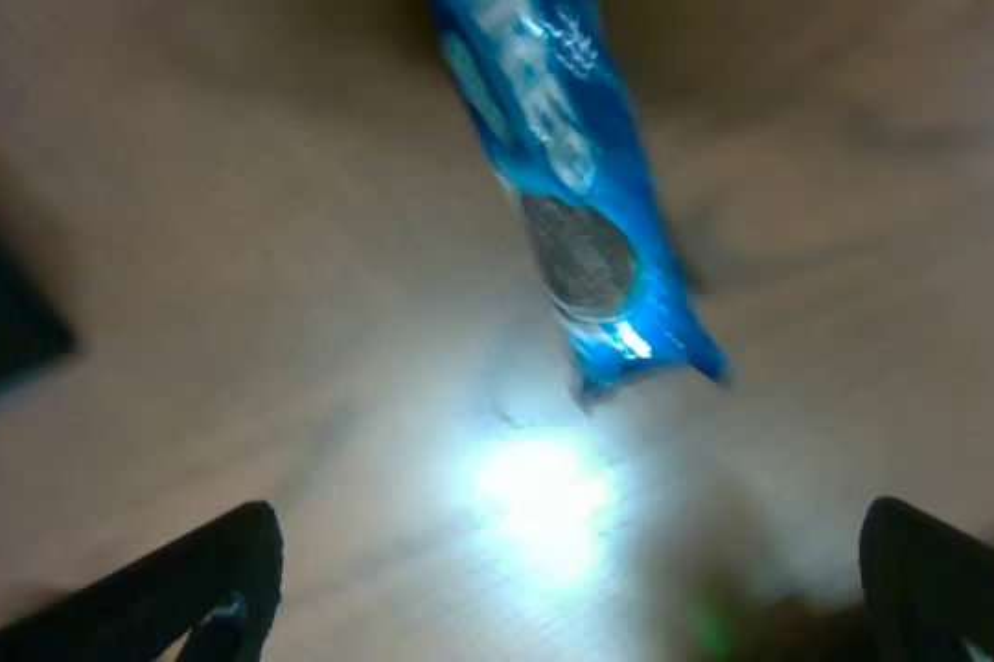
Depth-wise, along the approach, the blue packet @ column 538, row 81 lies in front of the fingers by 10.6 centimetres.
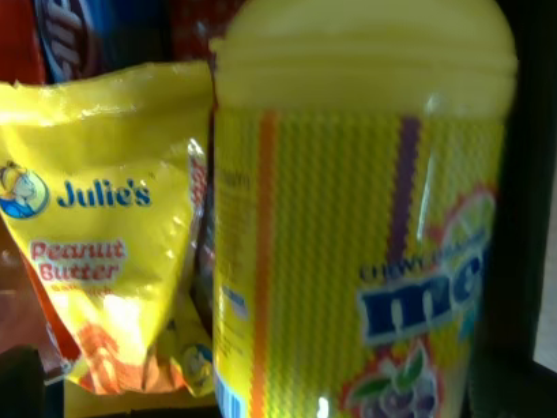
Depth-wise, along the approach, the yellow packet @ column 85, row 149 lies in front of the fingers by 2.9 centimetres.
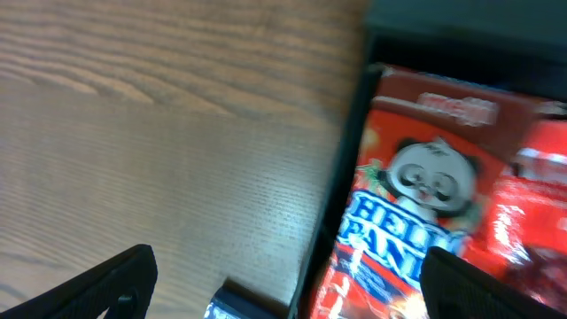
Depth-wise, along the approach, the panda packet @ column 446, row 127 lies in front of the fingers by 4.1 centimetres.
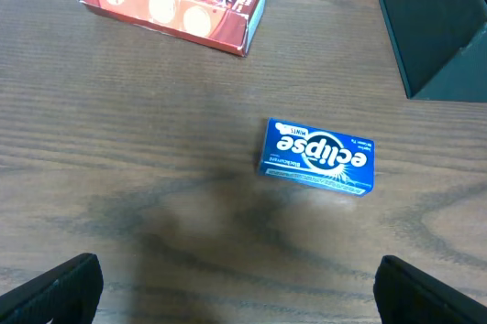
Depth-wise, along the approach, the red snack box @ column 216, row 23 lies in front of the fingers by 18.1 centimetres.
